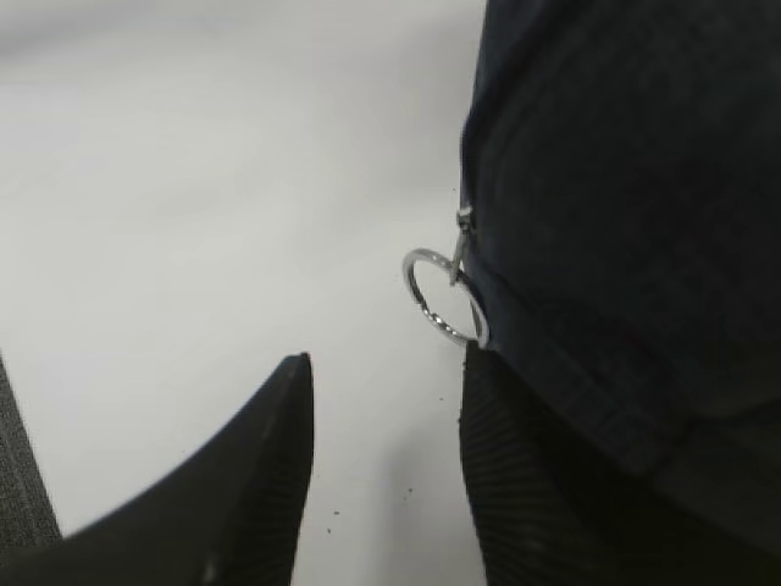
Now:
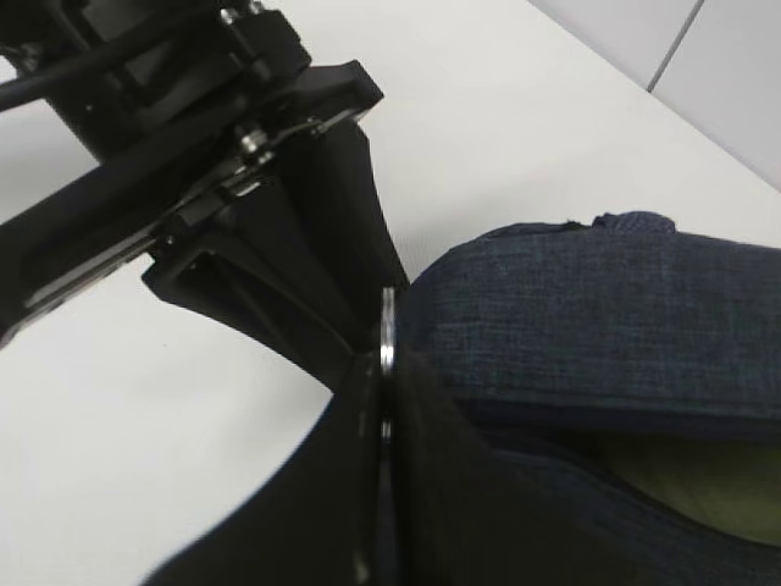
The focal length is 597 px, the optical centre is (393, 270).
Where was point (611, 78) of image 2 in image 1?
out of view
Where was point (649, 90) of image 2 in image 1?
out of view
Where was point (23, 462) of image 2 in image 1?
[61, 285]
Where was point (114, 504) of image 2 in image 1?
[168, 318]
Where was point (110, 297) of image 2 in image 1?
[153, 124]
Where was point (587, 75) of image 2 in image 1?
out of view
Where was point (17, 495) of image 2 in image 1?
[54, 317]
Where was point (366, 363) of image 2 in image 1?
on the gripper
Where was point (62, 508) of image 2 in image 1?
[107, 326]
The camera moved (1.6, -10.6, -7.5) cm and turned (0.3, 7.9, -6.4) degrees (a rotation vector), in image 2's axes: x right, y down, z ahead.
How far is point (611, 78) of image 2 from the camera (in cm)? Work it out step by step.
Same point in image 1: out of view, so can't triangulate
Estimated depth ≈ 57.4 cm
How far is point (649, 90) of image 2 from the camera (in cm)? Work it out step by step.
Same point in image 1: out of view, so can't triangulate
Estimated depth ≈ 57.1 cm
